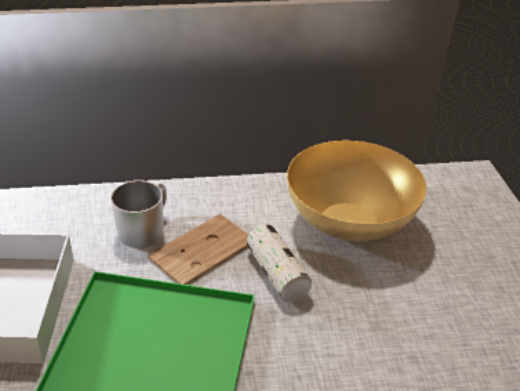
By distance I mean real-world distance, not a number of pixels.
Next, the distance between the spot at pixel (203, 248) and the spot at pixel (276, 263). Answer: About 14 centimeters
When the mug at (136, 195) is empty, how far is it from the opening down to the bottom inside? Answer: About 7 centimeters
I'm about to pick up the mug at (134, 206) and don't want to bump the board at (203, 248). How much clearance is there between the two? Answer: About 2 centimeters
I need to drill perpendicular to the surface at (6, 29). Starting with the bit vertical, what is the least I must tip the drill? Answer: About 90°
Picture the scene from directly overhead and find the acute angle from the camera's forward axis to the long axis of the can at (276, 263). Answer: About 27°
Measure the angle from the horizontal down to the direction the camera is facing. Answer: About 38°
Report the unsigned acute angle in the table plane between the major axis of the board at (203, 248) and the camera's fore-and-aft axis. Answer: About 44°
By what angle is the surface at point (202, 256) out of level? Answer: About 2°
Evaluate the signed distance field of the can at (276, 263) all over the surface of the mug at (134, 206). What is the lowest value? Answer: About 15 centimeters
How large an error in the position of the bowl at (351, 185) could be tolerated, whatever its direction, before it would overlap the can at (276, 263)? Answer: About 5 centimeters
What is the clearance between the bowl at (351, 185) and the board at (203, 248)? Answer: About 9 centimeters
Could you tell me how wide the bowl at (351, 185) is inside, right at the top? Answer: About 22 centimeters
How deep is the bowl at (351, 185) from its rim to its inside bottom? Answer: About 9 centimeters
